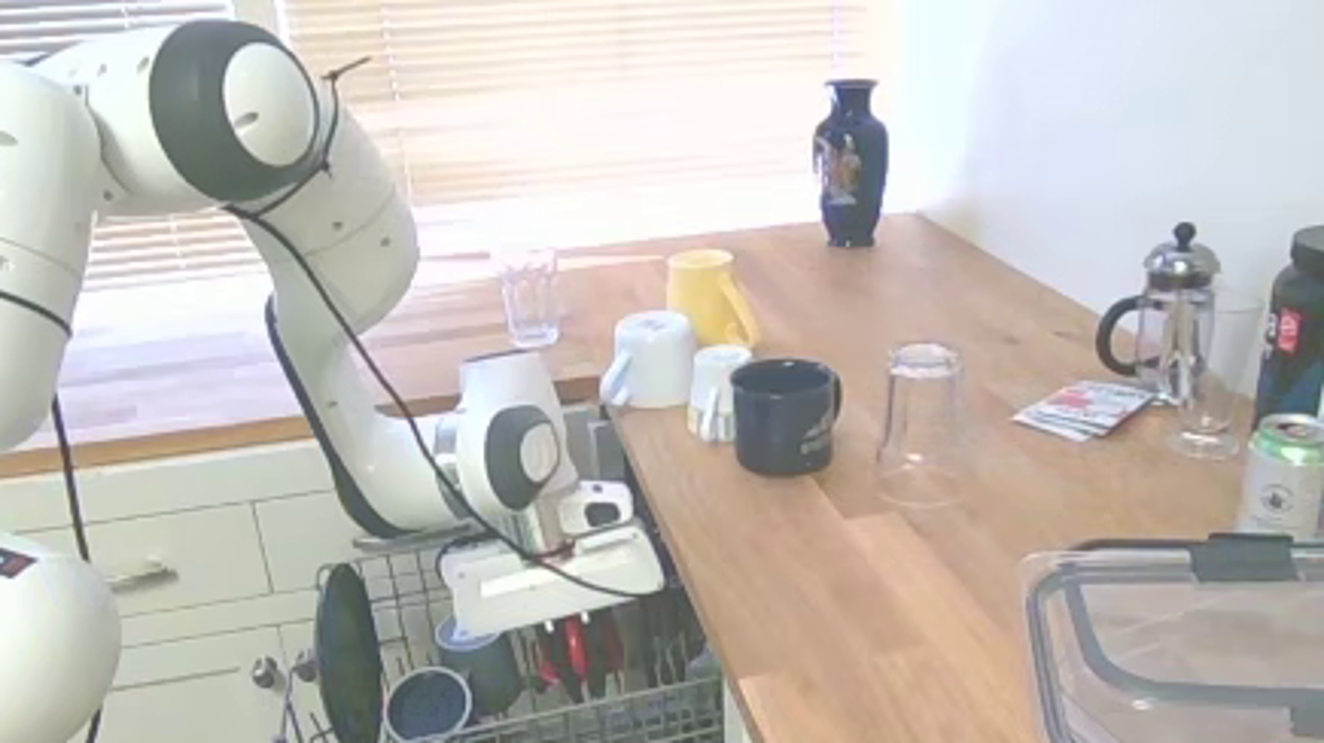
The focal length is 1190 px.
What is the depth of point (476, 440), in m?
0.967
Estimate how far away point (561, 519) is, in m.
1.074
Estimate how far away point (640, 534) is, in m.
1.098
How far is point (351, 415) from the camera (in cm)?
94.4
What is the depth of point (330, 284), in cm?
82.6
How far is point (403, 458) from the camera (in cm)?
97.9
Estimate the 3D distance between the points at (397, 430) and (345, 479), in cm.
5.8
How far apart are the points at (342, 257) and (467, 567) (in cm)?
38.5
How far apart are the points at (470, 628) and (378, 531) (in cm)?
16.1
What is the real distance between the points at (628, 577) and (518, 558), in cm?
10.3
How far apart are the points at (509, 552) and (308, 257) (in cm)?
38.4
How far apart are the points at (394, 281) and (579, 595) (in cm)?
39.8
